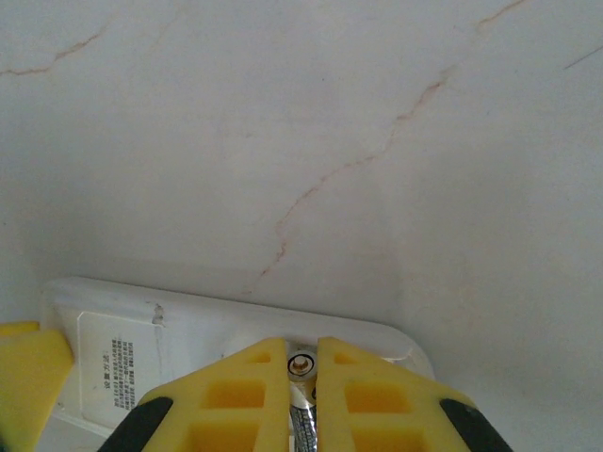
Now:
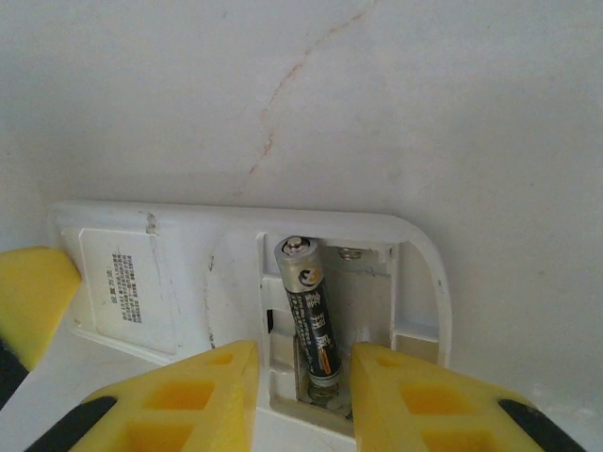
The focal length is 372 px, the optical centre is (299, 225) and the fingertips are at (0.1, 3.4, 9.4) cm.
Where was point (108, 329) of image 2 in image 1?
[95, 414]
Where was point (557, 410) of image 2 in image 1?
out of view
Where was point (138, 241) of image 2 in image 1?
[142, 330]
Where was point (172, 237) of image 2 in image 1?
[180, 330]
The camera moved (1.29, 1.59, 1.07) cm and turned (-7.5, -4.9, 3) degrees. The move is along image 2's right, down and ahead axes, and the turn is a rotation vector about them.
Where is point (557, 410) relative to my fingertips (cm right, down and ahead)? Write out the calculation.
Same point in image 1: out of view, so can't triangulate
Estimated depth ≈ 8.5 cm
Right of the camera = (x - centre x) * depth / focal length = (557 - 299) * 8.5 / 372 = 5.9 cm
Down from the camera = (y - centre y) * depth / focal length = (410 - 225) * 8.5 / 372 = 4.2 cm
From the fingertips = (right, down, depth) - fingertips = (5.9, 4.2, 8.5) - (0.1, 3.4, 9.4) = (5.8, 0.8, -0.9) cm
Would the fingertips close on that exact spot? no
